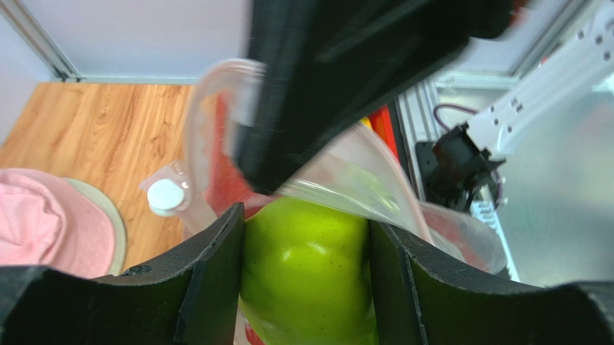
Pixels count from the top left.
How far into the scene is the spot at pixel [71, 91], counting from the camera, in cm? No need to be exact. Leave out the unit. 62
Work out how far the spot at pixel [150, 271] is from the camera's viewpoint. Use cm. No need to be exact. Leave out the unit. 7
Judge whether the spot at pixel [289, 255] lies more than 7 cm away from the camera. yes
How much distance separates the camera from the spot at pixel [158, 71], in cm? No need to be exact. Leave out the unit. 70
